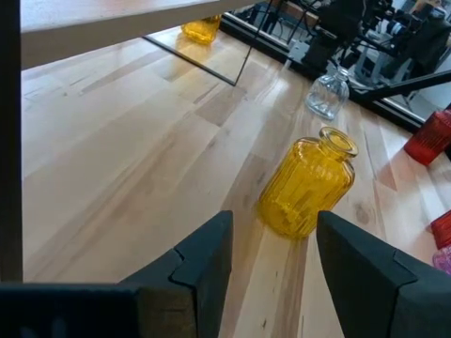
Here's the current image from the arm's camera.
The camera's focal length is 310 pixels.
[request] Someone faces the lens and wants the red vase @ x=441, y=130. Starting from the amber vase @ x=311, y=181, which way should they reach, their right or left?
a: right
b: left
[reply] b: left
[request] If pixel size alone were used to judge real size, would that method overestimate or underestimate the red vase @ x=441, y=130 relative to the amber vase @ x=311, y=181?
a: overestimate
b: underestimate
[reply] b: underestimate
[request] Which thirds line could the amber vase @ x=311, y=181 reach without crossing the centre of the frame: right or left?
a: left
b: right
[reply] b: right
